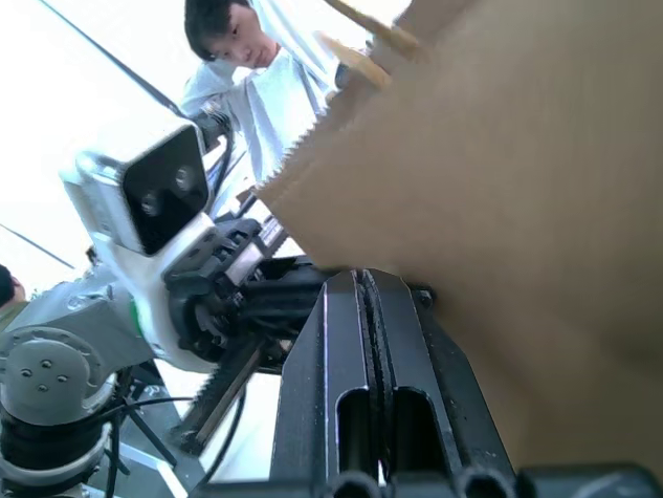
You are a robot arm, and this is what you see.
Which one is closer up, pixel (71, 166) or pixel (630, 105)?
Answer:
pixel (630, 105)
Find the real distance, not the image one, between pixel (71, 166) and pixel (467, 383).
Answer:
about 5.3 inches
From this vantage point, how far off is pixel (201, 34)?
Answer:
about 37.9 inches
Which sits closer to the camera, pixel (137, 268) or pixel (444, 409), in this frame?
Answer:
pixel (444, 409)
Depth reading at pixel (244, 369)?
Answer:
about 5.9 inches
Estimate the true distance between pixel (630, 105) and pixel (444, 409).
Answer:
about 2.4 inches
What's the depth of pixel (467, 383) in this frame?
Answer:
about 2.5 inches
